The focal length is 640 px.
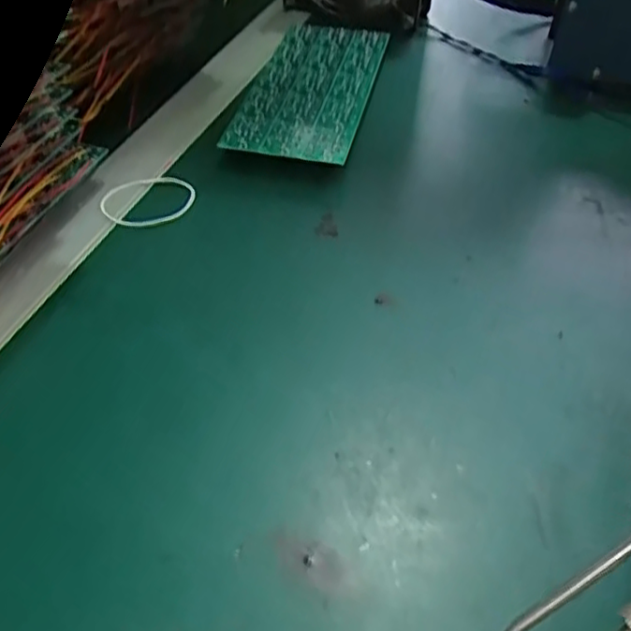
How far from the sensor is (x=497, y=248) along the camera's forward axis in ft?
1.123

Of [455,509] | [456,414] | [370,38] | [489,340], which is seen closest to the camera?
[455,509]

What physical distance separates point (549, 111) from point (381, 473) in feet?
0.957

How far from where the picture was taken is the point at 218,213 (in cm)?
35.5

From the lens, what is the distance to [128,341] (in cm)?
29.4

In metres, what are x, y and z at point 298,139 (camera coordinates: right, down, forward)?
(-0.010, -0.105, 0.378)

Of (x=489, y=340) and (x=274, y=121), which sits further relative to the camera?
(x=274, y=121)

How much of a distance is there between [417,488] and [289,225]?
0.539ft

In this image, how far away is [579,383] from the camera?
0.279 meters

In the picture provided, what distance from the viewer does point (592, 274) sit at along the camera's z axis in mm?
327

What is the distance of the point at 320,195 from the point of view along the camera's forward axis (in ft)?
1.177

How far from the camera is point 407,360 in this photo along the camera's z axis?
0.958 feet

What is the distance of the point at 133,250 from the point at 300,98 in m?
0.155

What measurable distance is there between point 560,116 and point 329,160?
0.167 m

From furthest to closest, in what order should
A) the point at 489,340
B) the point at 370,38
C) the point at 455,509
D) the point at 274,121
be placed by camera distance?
the point at 370,38 → the point at 274,121 → the point at 489,340 → the point at 455,509

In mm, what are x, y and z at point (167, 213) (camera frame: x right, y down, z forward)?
(-83, -57, 355)

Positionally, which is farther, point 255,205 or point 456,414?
point 255,205

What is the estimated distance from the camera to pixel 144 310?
309 mm

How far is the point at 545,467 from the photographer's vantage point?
0.828 ft

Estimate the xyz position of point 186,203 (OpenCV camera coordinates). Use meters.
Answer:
(-0.072, -0.063, 0.359)

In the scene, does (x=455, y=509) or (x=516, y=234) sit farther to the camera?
(x=516, y=234)

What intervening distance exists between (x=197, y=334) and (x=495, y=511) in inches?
6.06

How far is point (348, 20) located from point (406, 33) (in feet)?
0.176
